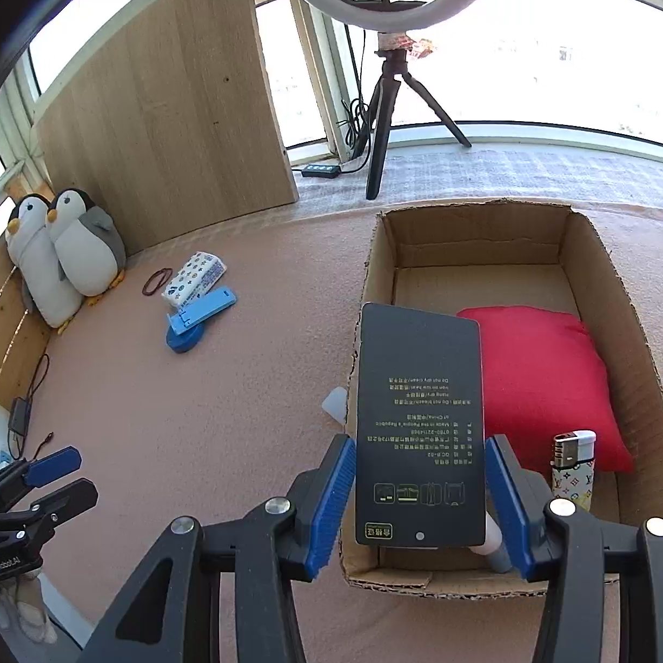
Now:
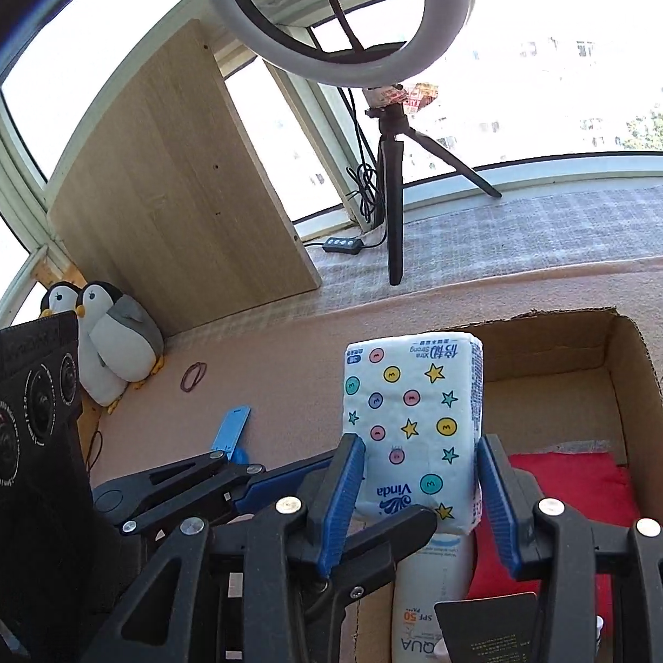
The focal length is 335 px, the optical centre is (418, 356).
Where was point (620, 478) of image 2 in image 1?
[581, 329]
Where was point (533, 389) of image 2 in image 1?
[497, 273]
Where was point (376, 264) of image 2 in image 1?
[353, 184]
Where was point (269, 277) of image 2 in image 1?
[250, 188]
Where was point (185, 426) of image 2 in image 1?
[144, 326]
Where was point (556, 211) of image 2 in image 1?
[519, 162]
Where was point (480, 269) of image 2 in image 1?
[449, 192]
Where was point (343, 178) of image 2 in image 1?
[334, 110]
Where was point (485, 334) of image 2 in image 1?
[458, 216]
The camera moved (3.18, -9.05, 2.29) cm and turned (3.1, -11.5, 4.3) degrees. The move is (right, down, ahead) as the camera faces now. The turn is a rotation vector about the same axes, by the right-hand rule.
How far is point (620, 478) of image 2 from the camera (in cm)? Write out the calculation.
Match in image 1: (581, 329)
Lens distortion: too large to triangulate
Estimated depth ~ 16.2 cm
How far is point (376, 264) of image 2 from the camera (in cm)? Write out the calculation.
Match in image 1: (353, 184)
Lens distortion: too large to triangulate
Estimated depth ~ 40.7 cm
